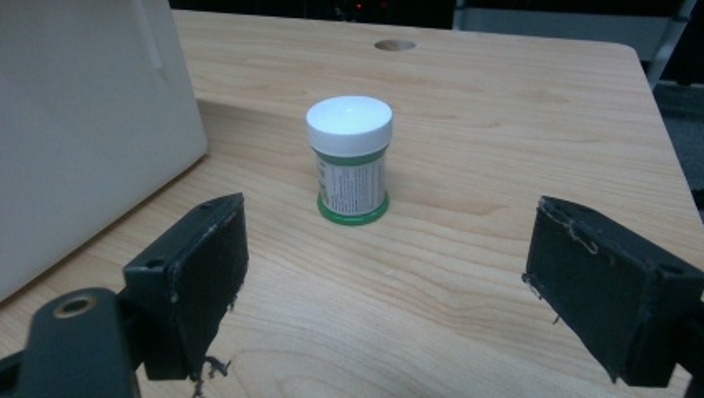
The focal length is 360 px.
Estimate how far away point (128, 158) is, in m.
0.188
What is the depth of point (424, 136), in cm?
25.8
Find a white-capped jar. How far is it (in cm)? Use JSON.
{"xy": [351, 120], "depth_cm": 16.4}
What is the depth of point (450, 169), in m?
0.224
